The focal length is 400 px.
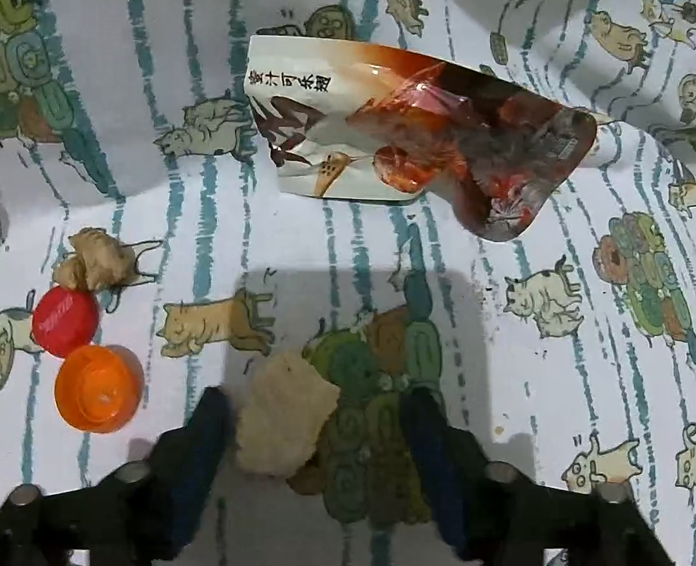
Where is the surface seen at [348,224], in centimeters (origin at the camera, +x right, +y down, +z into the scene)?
(0.0, -2.4, 16.1)

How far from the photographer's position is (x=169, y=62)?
0.113m

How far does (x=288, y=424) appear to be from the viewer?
11.9cm

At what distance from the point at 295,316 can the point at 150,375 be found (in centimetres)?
5.8

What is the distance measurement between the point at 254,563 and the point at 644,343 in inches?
7.29

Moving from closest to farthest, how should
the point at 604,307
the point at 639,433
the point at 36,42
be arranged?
the point at 36,42, the point at 639,433, the point at 604,307

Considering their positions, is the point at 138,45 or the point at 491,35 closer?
the point at 138,45

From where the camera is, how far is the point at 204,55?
11.8 centimetres

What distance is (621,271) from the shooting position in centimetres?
16.3

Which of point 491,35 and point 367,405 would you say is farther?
point 491,35

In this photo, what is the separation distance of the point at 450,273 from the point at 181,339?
0.350 feet

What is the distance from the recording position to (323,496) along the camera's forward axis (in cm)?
11.4

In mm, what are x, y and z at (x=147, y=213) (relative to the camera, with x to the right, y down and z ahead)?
(-89, -32, 158)

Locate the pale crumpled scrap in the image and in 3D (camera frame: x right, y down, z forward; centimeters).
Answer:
(285, 420), at (-1.9, 4.4, 11.9)

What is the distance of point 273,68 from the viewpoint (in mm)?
115

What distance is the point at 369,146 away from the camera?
0.463 feet

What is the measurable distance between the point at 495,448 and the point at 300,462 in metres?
0.068

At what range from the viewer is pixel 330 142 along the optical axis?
142 mm
